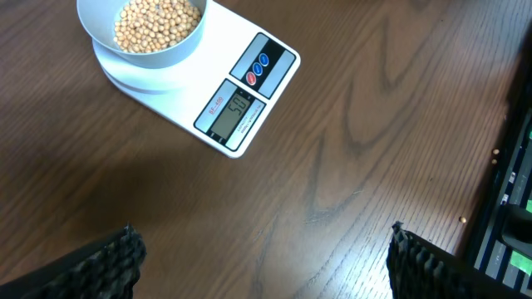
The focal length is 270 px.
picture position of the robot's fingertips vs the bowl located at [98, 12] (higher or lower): lower
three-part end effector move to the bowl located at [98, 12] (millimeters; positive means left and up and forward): +166, +78, +223
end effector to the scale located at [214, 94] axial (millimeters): 227
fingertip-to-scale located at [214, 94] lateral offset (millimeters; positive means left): +59
